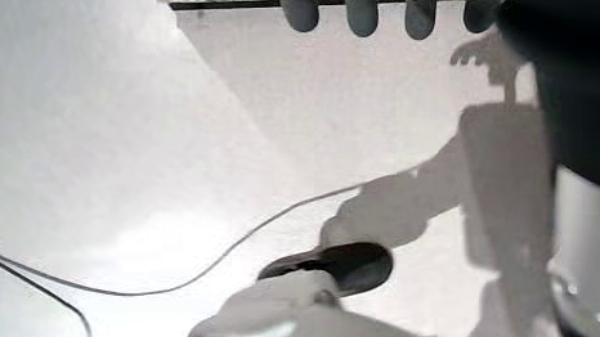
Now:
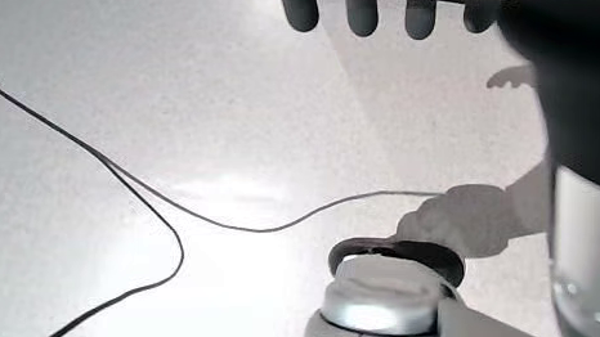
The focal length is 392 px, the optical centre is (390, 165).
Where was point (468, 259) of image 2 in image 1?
[394, 247]
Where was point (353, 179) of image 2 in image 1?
[264, 202]
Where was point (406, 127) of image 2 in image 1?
[307, 138]
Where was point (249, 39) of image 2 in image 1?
[118, 83]
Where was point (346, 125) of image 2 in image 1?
[245, 149]
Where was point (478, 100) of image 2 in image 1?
[373, 95]
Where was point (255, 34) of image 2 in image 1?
[124, 76]
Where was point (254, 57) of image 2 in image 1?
[127, 100]
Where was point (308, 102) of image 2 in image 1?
[198, 134]
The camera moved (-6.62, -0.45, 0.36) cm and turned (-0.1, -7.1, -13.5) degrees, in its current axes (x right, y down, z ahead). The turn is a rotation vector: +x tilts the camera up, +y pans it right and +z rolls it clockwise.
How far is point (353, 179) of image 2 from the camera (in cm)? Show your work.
In image 1: (264, 202)
Lens distortion: small
Corrected for the turn = (264, 202) rotated by (0.1, 7.1, 13.5) degrees = (311, 176)
Disparity in x = 311 - 353 = -42 px
Pixels from centre = 311 - 390 = -79 px
Depth = (focal length * move right - pixels from centre * move ahead) / disparity = (392 * (-6.62) - (-79) * 0.36) / (-42) = (-2595.04 - (-28.44)) / (-42) = -2566.6 / (-42) = 61.1 cm
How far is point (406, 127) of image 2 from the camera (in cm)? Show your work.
In image 1: (307, 138)
Lens distortion: small
Corrected for the turn = (307, 138) rotated by (0.1, 7.1, 13.5) degrees = (365, 125)
Disparity in x = 365 - 406 = -41 px
Pixels from centre = 365 - 390 = -25 px
Depth = (focal length * move right - pixels from centre * move ahead) / disparity = (392 * (-6.62) - (-25) * 0.36) / (-41) = (-2595.04 - (-9)) / (-41) = -2586.04 / (-41) = 63.1 cm
